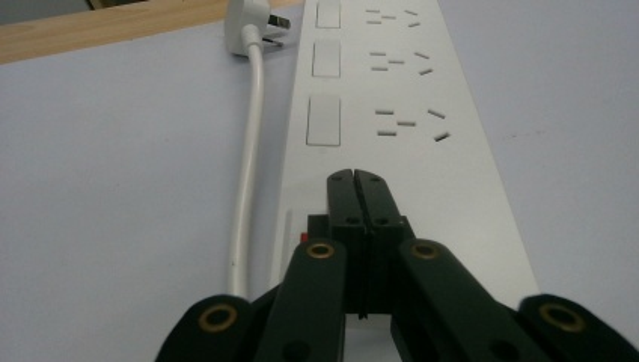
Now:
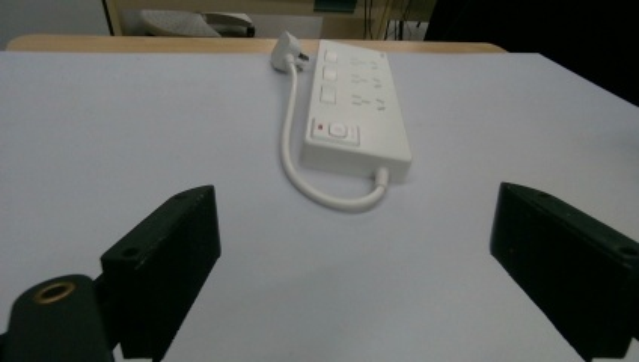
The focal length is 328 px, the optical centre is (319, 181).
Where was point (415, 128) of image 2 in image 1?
[506, 148]
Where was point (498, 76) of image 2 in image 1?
out of view
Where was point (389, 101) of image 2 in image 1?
[456, 110]
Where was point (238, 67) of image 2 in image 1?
[167, 62]
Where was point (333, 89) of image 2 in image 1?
[335, 103]
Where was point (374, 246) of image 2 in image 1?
out of view
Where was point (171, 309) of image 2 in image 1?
on the gripper
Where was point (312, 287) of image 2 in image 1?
out of view
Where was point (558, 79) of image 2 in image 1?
out of view
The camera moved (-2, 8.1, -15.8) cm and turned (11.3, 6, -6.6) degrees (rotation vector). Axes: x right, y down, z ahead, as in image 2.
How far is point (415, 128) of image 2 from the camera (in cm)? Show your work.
Match in image 1: (506, 148)
Lens distortion: small
Without the rotation = (506, 148) rotated by (-11.3, -6, 6.6) degrees = (463, 232)
Shift in y = 232 − 128 = 104 px
Pixels from centre = 232 − 181 = 51 px
Depth = (focal length × move down − pixels from centre × move ahead) / shift = (328 × 8.1 − 51 × (-15.8)) / 104 = (2656.8 − (-805.8)) / 104 = 3462.6 / 104 = 33.3 cm
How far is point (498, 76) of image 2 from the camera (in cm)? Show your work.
Match in image 1: out of view, so can't triangulate
Estimated depth ≈ 49.3 cm
